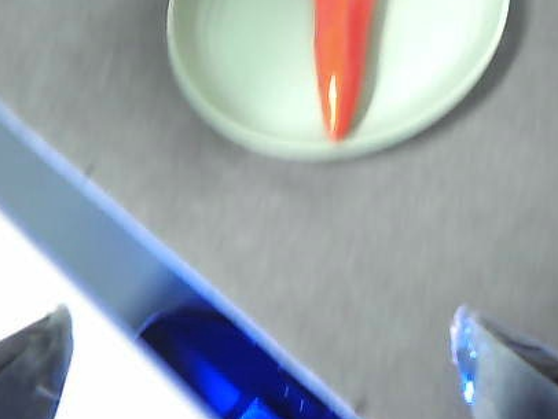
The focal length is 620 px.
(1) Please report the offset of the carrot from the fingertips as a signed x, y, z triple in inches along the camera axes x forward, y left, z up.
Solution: (8.3, -1.7, 5.4)
